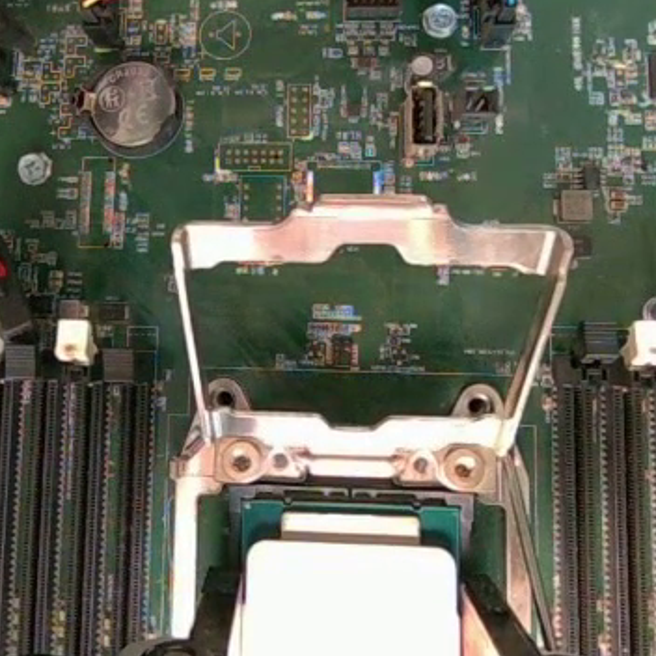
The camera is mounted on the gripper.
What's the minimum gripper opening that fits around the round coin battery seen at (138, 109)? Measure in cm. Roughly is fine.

2 centimetres.

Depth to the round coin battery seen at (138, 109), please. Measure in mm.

169 millimetres.

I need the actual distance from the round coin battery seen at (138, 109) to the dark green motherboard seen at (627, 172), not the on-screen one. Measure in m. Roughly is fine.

0.11 metres.

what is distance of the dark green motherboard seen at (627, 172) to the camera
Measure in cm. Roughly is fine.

16 centimetres.

